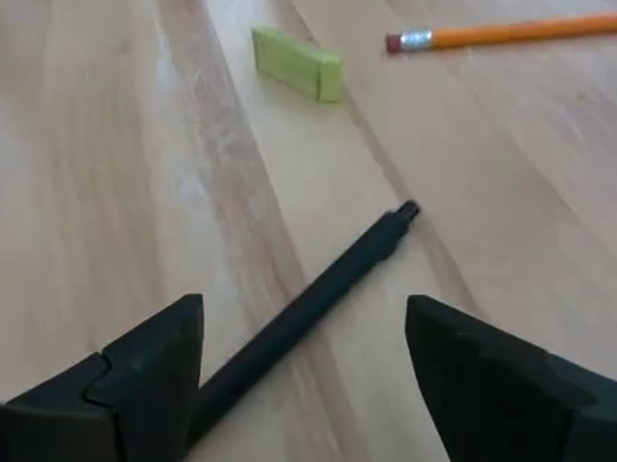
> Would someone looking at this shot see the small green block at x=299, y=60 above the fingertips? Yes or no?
Yes.
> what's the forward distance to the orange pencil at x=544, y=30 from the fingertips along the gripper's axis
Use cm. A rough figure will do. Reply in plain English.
13 cm along the approach axis.
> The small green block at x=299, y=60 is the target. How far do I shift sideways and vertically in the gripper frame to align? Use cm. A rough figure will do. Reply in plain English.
To line the gripper up with the small green block at x=299, y=60 in its own frame, it should move 1 cm to the right and 6 cm up.
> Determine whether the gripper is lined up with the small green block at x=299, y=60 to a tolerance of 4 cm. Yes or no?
no
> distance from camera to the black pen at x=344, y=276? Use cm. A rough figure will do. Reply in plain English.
Estimated at 14 cm.
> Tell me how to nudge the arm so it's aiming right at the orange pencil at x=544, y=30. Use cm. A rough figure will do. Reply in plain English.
12 cm to the right and 7 cm up to line up with the orange pencil at x=544, y=30.
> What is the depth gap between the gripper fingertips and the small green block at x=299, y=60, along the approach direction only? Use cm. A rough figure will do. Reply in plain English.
Around 12 cm forward.
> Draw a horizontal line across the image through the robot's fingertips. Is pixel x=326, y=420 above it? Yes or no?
No.
